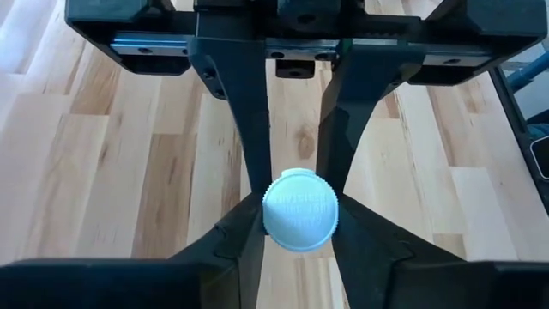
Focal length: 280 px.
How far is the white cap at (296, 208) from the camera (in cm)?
9.0
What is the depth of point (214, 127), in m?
0.285
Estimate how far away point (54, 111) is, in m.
0.272
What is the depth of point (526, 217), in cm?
28.6
